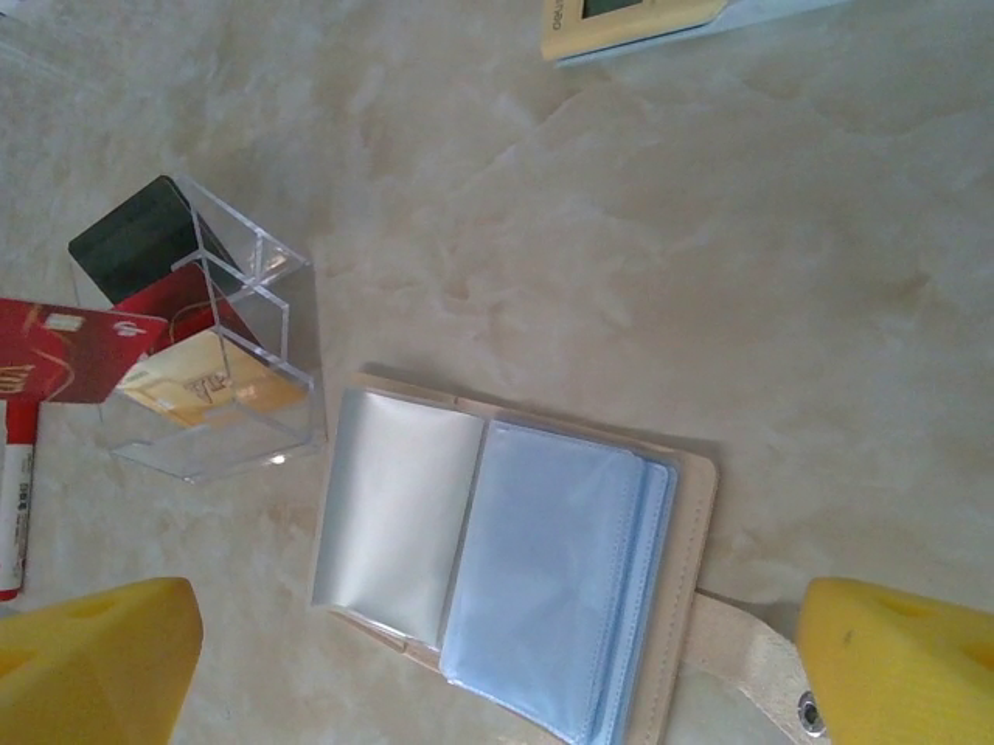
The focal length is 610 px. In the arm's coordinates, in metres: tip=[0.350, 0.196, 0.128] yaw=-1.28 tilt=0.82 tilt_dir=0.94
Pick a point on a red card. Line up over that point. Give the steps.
Red card: pixel (64, 353)
Going straight down, the gripper lands at: (700, 547)
Error right in the image: about -0.175 m
Error up in the image: about 0.063 m
Image right, in the arm's axes = (cos(yaw), sin(yaw)) = (cos(-1.28), sin(-1.28)) = (0.287, -0.958)
Image up, in the arm's axes = (-sin(yaw), cos(yaw)) = (0.958, 0.287)
Move = error right * image right + error up * image up = -0.175 * (0.287, -0.958) + 0.063 * (0.958, 0.287) = (0.010, 0.186) m
Target = tip + move = (0.350, 0.196) + (0.010, 0.186) = (0.360, 0.382) m
Length of the move = sqrt(0.010^2 + 0.186^2) = 0.186 m
Lined up before moving (within 0.02 m)? 0.186 >= 0.02, so no
